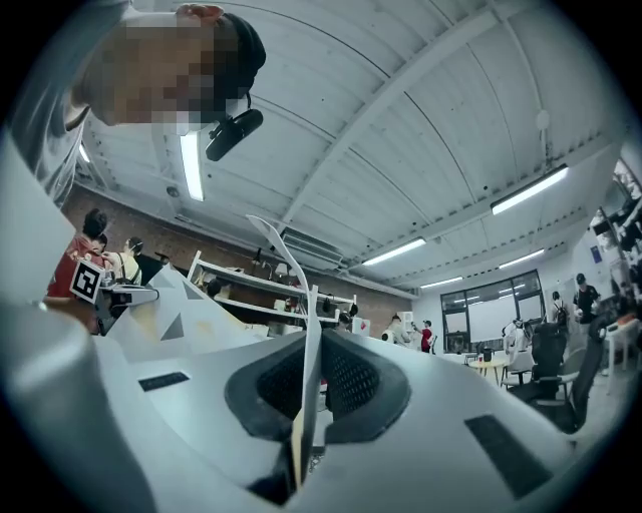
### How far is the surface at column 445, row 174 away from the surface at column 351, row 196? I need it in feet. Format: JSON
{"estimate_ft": 4}

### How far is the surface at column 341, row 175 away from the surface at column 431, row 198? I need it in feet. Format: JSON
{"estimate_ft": 4}

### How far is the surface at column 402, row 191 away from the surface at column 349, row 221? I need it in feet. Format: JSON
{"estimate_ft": 3}

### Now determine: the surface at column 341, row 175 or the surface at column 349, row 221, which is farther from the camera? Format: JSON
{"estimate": "surface at column 349, row 221"}

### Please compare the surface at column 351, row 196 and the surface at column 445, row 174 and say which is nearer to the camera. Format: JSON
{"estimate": "surface at column 445, row 174"}

